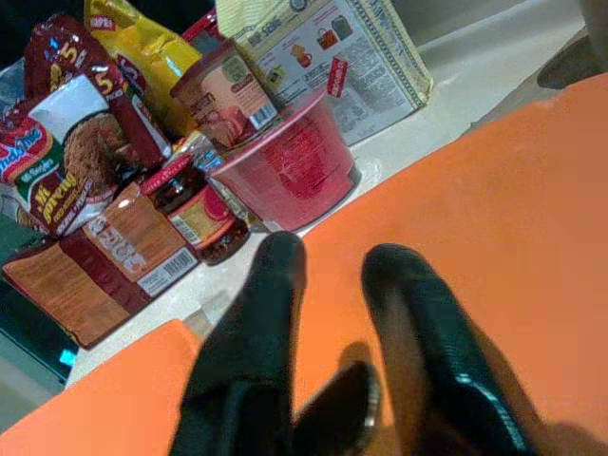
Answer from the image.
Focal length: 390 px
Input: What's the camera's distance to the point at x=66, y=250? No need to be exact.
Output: I'd say 0.39 m.
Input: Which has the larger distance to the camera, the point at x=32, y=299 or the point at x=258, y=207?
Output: The point at x=32, y=299 is further away.
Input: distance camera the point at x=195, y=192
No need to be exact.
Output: Somewhere near 0.39 m.
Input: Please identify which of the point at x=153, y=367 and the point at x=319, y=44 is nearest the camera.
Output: Looks like the point at x=153, y=367.
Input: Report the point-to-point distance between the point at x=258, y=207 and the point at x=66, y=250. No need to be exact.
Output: Roughly 0.21 m.
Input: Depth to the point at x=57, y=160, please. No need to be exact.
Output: Approximately 0.39 m.
